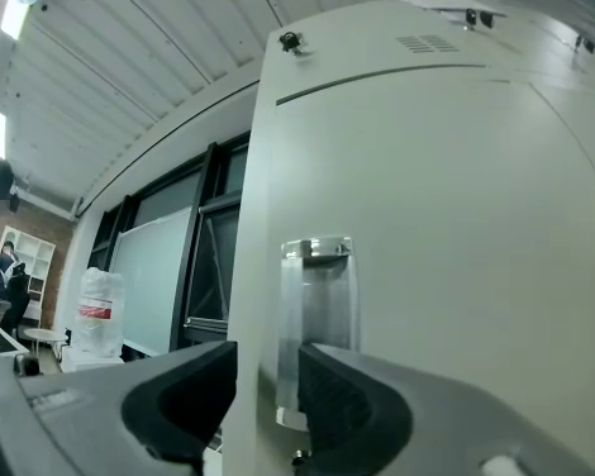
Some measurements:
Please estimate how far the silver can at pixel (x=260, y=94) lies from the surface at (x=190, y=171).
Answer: There isn't a silver can in this view.
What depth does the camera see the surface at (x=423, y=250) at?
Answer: 10.3 cm
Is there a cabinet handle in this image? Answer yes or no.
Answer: yes
